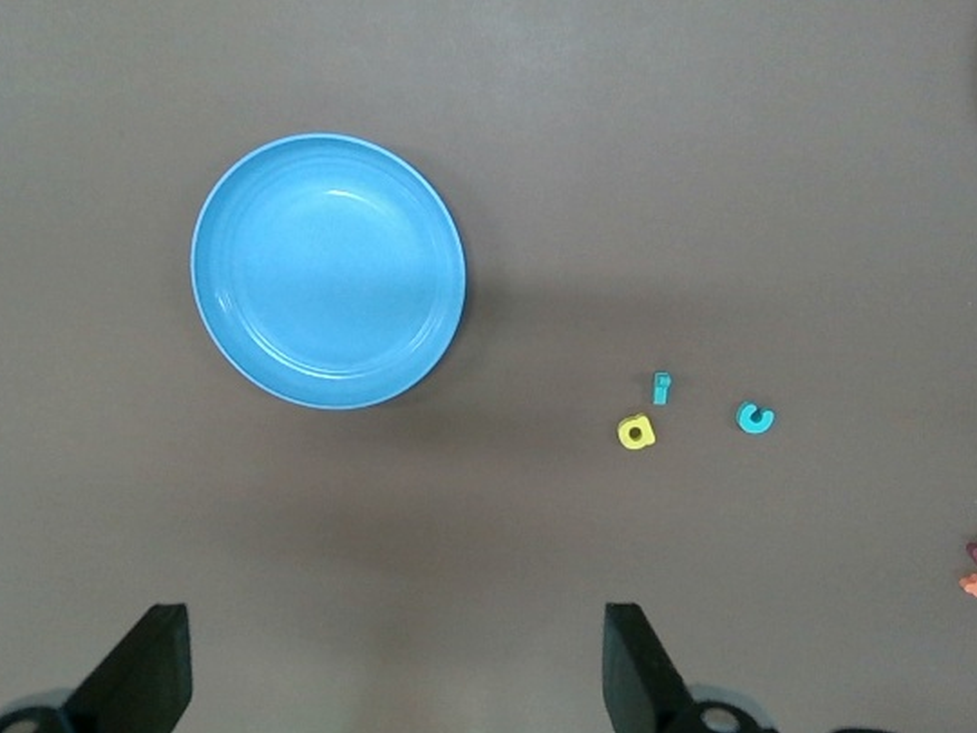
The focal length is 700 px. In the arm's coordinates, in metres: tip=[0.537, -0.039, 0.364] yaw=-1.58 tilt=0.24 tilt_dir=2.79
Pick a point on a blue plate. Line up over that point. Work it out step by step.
Blue plate: pixel (328, 272)
Where the gripper would land: (470, 280)
Error right in the image ≈ -0.105 m
Error up in the image ≈ 0.007 m
Image right, in the arm's axes = (cos(yaw), sin(yaw)) = (cos(-1.58), sin(-1.58)) = (-0.009, -1.000)
Image up, in the arm's axes = (-sin(yaw), cos(yaw)) = (1.000, -0.009)
Move = error right * image right + error up * image up = -0.105 * (-0.009, -1.000) + 0.007 * (1.000, -0.009) = (0.008, 0.105) m
Goal = tip + move = (0.537, -0.039) + (0.008, 0.105) = (0.545, 0.066) m
Distance to move = sqrt(0.008^2 + 0.105^2) = 0.105 m
Lined up before moving (within 0.02 m)? 0.105 >= 0.02, so no
